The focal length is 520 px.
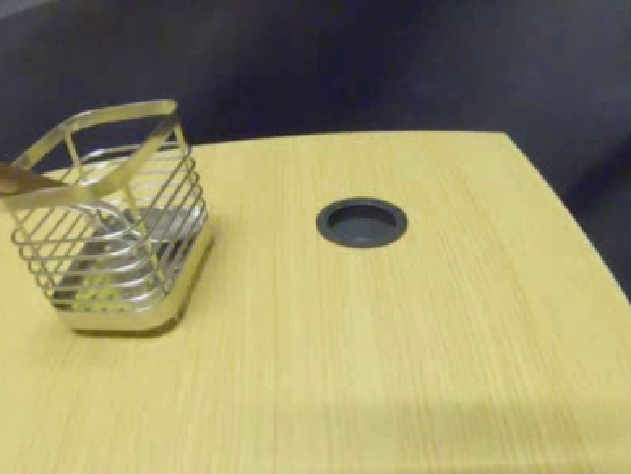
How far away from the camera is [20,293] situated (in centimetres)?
30.3

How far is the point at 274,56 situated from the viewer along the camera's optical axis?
0.543m

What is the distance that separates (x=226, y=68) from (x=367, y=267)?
366mm

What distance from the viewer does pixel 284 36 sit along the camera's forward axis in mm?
531

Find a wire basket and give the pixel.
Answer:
[114,219]

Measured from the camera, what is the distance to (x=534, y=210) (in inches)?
13.90

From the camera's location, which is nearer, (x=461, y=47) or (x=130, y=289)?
(x=130, y=289)

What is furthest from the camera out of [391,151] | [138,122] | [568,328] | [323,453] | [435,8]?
[138,122]

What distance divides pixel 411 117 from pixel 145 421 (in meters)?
0.502

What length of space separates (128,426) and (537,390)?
18.7 centimetres

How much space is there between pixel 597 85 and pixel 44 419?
2.142ft

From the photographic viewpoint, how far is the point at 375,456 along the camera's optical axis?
0.617 feet

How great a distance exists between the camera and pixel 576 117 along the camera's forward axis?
0.570m

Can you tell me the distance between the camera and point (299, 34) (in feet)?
1.741

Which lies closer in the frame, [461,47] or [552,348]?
[552,348]

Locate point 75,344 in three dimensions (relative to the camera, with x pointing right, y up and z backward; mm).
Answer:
(-130, -60, -256)

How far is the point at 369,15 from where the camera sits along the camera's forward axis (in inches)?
20.53

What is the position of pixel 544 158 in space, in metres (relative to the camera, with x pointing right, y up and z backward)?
(0.280, 0.130, -0.610)

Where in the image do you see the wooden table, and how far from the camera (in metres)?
(487, 439), 0.192 metres
